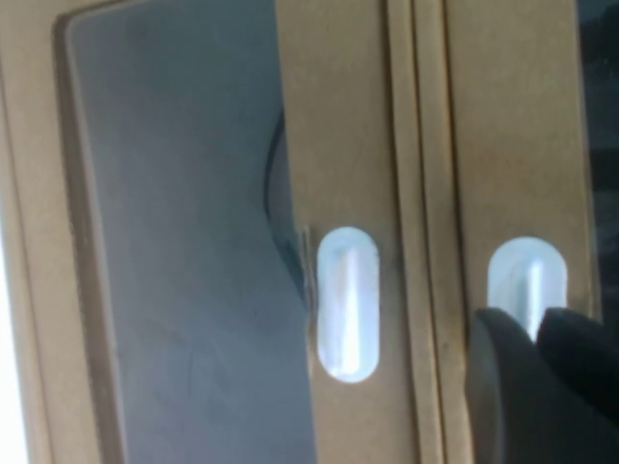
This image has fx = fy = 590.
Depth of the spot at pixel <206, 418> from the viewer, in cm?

18.2

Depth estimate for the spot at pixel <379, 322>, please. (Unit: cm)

14.6

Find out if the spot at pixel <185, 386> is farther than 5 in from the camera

Yes

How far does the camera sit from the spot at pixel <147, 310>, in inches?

7.3

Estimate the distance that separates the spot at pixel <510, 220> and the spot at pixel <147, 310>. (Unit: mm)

113

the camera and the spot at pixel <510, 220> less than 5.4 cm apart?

No

